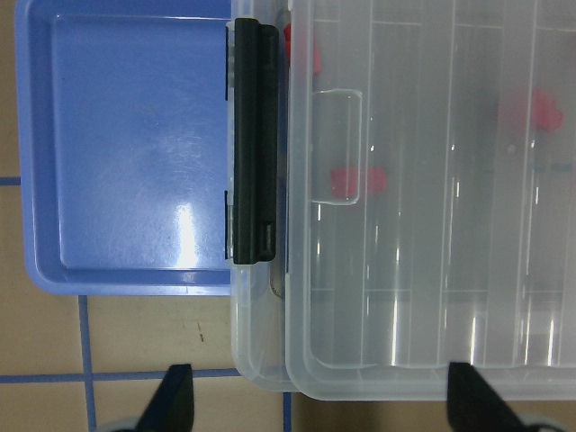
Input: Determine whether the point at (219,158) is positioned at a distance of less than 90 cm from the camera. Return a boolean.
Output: true
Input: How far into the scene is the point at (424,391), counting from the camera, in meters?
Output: 0.32 m
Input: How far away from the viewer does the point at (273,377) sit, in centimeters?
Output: 32 cm
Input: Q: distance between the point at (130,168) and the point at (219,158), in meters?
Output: 0.10 m
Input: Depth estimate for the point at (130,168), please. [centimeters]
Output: 48 cm
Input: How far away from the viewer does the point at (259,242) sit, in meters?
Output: 0.31 m
